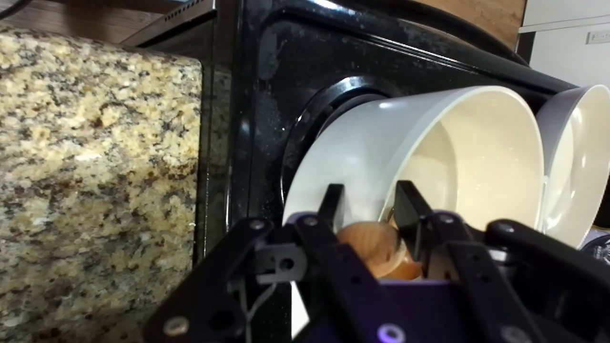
[request] please estimate depth for point column 220, row 52
(Unit: centimeters)
[reply] Seen from the camera, point column 220, row 52 lies at a depth of 25.9 centimetres.
[request] distance camera point column 161, row 166
(Unit: centimeters)
[reply] Along the camera's viewing axis, point column 161, row 166 is 28.4 centimetres out.
[request] Depth order question: does point column 13, row 148 come after point column 559, row 173 going away from the camera?
[reply] no
